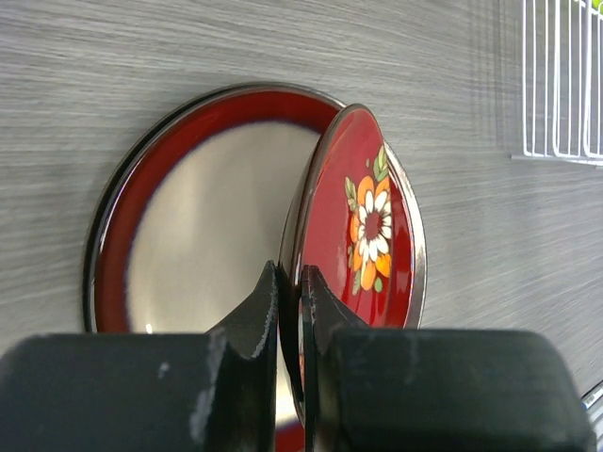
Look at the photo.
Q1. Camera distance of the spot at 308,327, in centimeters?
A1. 8.7cm

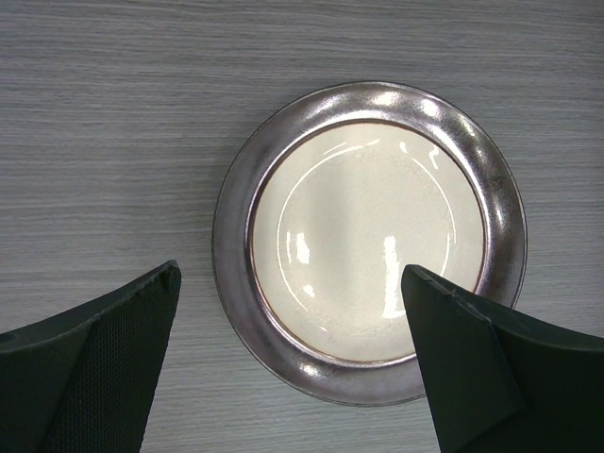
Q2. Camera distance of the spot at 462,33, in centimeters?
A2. 29.0cm

